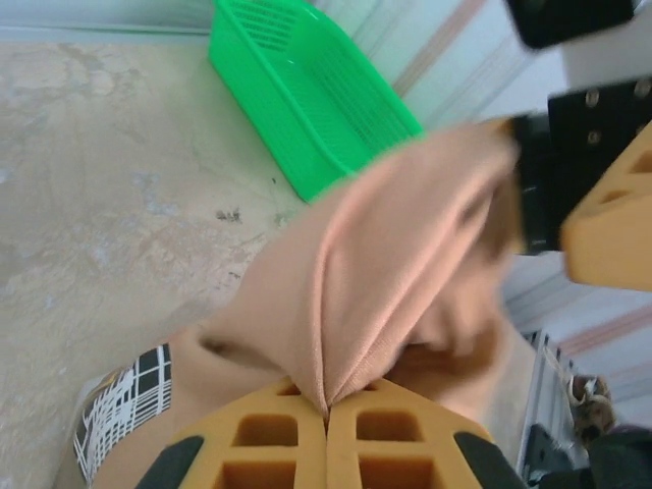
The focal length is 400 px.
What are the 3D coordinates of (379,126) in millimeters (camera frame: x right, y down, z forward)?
(94, -188, 650)

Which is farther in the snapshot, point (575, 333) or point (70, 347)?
point (575, 333)

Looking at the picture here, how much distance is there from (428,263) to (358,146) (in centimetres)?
60.4

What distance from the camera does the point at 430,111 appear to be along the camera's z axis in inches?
25.89

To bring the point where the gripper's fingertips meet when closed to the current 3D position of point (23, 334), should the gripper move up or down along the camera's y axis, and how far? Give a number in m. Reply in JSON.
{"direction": "down", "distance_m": 0.029}

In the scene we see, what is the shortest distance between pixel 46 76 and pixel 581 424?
0.79m

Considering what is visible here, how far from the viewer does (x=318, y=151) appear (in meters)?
0.44

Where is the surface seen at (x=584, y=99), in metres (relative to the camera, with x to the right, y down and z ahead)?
(0.097, -0.053, 0.146)

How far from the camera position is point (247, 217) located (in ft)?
1.46

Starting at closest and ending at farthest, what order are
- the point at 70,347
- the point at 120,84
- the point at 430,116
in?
the point at 70,347 → the point at 120,84 → the point at 430,116

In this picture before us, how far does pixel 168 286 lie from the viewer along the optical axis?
1.132ft

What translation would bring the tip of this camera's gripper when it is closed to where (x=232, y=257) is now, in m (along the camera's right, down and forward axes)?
(-0.091, -0.019, 0.310)

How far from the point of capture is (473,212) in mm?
95

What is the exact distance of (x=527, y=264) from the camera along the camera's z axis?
0.67 m

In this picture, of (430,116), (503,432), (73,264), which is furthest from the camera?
(430,116)

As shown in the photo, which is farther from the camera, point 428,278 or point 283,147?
point 283,147

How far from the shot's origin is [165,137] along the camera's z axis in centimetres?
44.4

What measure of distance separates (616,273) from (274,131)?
0.46m

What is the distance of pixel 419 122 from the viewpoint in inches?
26.52

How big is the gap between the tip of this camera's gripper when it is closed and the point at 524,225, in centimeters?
12.5

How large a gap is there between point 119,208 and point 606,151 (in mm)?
362

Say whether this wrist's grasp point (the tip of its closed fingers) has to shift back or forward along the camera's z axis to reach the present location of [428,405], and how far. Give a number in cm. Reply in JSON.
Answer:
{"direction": "back", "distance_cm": 2.2}

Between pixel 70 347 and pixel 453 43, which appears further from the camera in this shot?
pixel 453 43

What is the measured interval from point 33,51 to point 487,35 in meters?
0.58

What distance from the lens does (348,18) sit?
26.41 inches

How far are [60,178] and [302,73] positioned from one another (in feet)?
1.56

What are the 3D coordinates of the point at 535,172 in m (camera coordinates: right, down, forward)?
(0.091, -0.029, 0.167)
